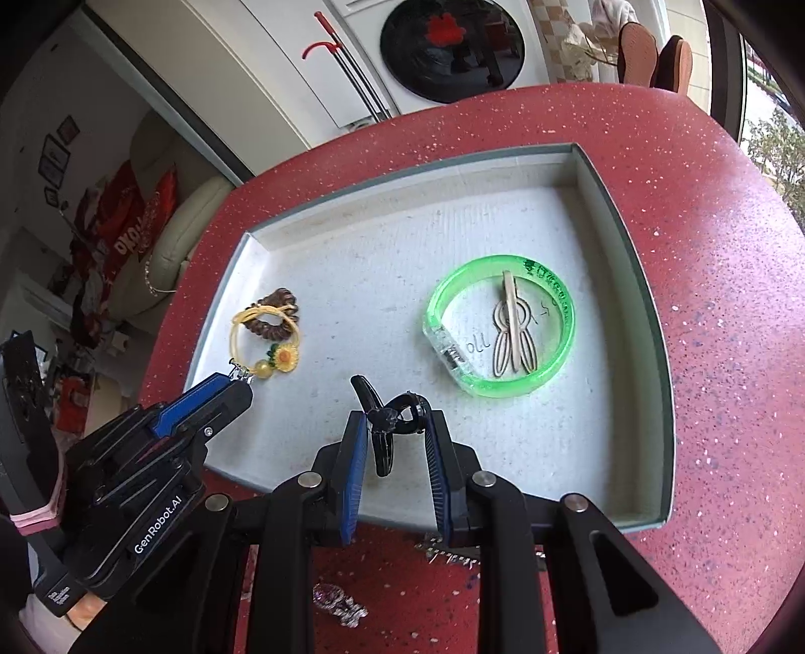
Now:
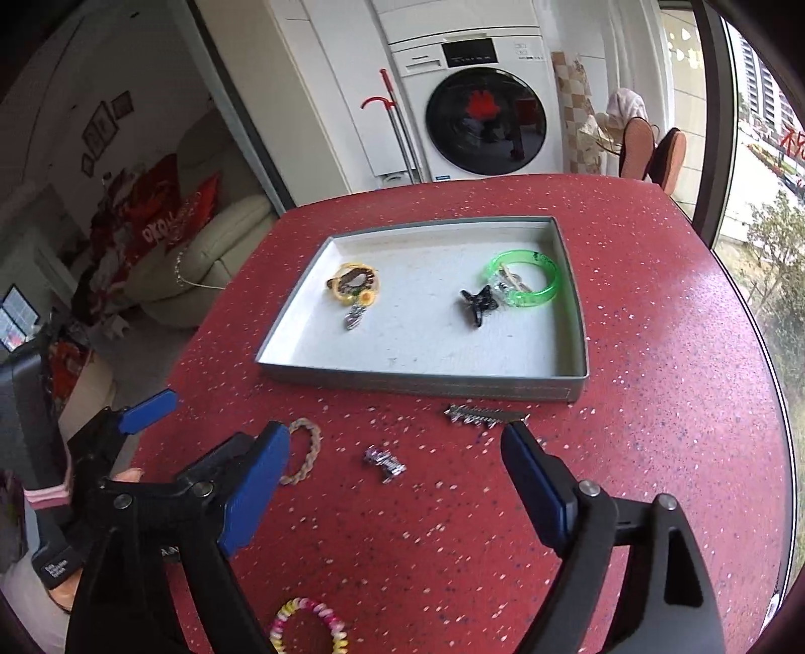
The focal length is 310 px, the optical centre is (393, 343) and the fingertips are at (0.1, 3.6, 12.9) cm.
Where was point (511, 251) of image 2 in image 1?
[514, 212]
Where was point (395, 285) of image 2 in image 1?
[334, 296]
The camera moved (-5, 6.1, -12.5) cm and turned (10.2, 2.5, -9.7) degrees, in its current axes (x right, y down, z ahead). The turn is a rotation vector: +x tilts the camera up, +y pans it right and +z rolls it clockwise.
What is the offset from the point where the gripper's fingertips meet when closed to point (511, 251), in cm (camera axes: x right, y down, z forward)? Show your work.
In image 1: (514, 212)
Lens distortion: large, but it mostly cancels out here
Corrected for the turn = (514, 212) rotated by (-10.2, -2.5, 9.7) degrees = (508, 294)
Parallax in y = 294 - 251 = 43 px
Pixels from centre = 294 - 343 = -49 px
Depth = (focal length * move down - pixels from centre * move ahead) / parallax = (310 * 6.1 - (-49) * (-12.5)) / 43 = (1891 - 612.5) / 43 = 1278.5 / 43 = 29.7 cm
Right of the camera ~ 12.4 cm
Down from the camera ~ -9.6 cm
Offset = (right, down, depth) - fingertips = (12.4, -9.6, 29.7) - (0.1, 3.6, 12.9) = (12.3, -13.2, 16.8) cm
Between the fingers? no
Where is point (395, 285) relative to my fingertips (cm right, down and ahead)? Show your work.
In image 1: (334, 296)
Lens distortion: small
Corrected for the turn = (334, 296) rotated by (-10.2, -2.5, 9.7) degrees = (325, 341)
Parallax in x = 325 - 395 = -70 px
Pixels from centre = 325 - 393 = -68 px
Depth = (focal length * move right - pixels from centre * move ahead) / parallax = (310 * (-5) - (-68) * (-12.5)) / (-70) = (-1550 - 850) / (-70) = -2400 / (-70) = 34.3 cm
Right of the camera = (x - centre x) * depth / focal length = (395 - 393) * 34.3 / 310 = 0.2 cm
Down from the camera = (y - centre y) * depth / focal length = (285 - 343) * 34.3 / 310 = -6.4 cm
Offset = (right, down, depth) - fingertips = (0.2, -6.4, 34.3) - (0.1, 3.6, 12.9) = (0.1, -10.0, 21.4) cm
Between the fingers? no
